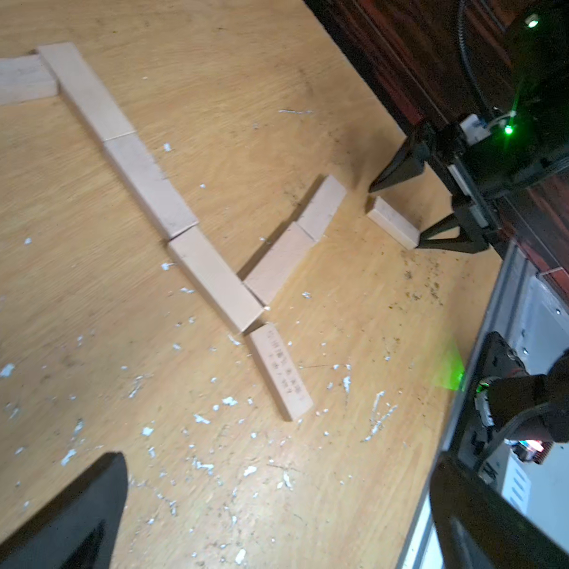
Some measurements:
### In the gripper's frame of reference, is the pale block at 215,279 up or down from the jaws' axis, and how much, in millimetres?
Down by 26 millimetres.

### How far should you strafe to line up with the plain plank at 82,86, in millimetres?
Left by 155 millimetres.

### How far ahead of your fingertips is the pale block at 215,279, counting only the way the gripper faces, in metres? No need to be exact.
0.18 metres.

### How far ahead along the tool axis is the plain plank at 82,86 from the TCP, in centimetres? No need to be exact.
24 centimetres.

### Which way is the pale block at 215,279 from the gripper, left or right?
Left.

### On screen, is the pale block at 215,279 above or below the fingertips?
Above.

